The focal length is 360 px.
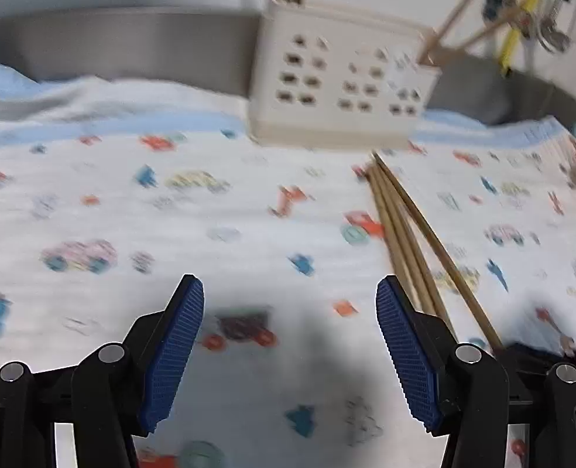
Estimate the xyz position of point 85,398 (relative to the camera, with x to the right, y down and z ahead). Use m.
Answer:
(-0.042, 0.036, 0.061)

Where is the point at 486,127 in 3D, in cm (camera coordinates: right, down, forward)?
(34.3, -17.4, 53.6)

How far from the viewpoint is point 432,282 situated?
0.253 metres

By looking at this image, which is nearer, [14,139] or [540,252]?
[14,139]

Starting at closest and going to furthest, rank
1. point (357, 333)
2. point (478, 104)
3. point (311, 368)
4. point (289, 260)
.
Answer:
point (311, 368) → point (357, 333) → point (289, 260) → point (478, 104)

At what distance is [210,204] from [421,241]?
6.85 inches

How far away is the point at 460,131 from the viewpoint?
493 mm

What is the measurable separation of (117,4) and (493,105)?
23.67 inches

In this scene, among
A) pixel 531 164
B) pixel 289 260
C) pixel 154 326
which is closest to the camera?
pixel 154 326

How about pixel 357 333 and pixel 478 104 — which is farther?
pixel 478 104

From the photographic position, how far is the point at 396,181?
335mm

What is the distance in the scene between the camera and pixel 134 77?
1.113 feet

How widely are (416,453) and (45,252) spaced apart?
0.257 m

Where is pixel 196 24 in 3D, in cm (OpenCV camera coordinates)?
(-9.6, -21.4, 32.0)

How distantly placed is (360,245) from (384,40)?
0.188 meters

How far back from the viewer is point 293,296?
22.7 cm

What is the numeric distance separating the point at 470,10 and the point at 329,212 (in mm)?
414

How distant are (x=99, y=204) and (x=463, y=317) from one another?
0.925 feet

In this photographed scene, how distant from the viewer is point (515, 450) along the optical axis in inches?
6.35

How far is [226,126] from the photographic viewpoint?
360 millimetres

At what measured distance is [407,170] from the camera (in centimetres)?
36.8

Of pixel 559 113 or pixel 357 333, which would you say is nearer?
pixel 357 333

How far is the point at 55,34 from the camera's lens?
0.907 feet
